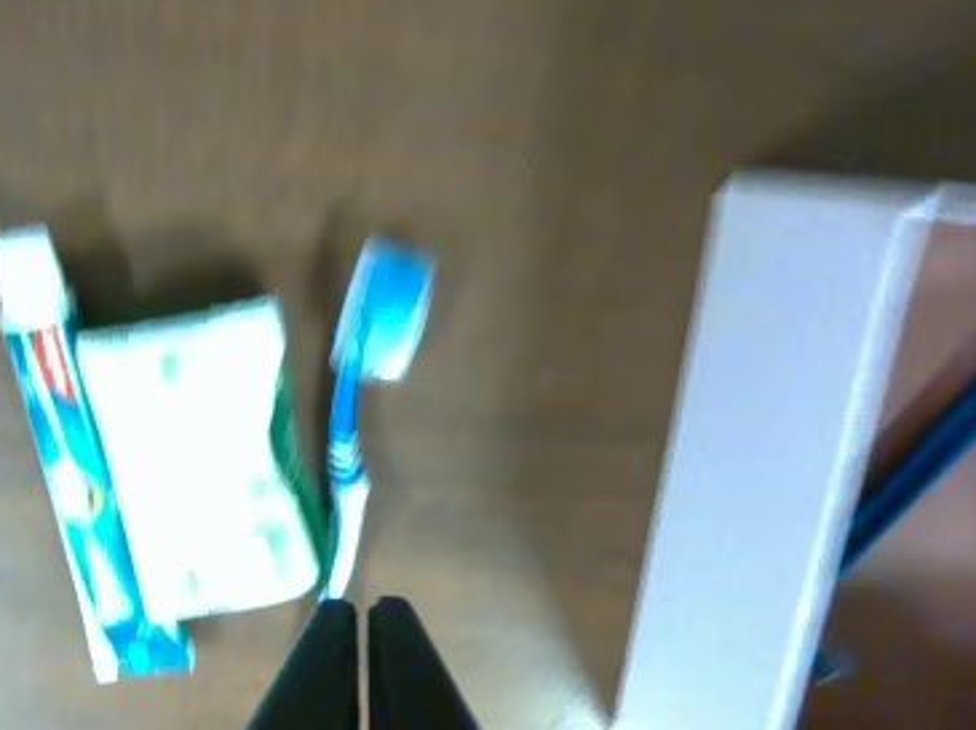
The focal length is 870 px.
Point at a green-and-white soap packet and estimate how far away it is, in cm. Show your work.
Position in the image: (217, 493)
Endpoints: (175, 319), (238, 608)
Span in the image = √((238 - 175)² + (608 - 319)²) = 296 px
Physical span ≈ 8.6 cm
Distance from the camera = focal length · physical span / span in the image = 870 · 8.6 / 296 = 25.3 cm
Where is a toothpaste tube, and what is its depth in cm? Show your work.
Position in the image: (140, 645)
Endpoints: (2, 234), (149, 676)
Span in the image = √((149 - 2)² + (676 - 234)²) = 466 px
Physical span ≈ 14.5 cm
Distance from the camera = focal length · physical span / span in the image = 870 · 14.5 / 466 = 27.1 cm
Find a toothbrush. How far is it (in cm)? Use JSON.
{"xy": [383, 319], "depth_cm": 25.3}
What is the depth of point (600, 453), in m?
0.276
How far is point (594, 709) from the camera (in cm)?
29.5
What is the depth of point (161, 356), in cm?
23.8
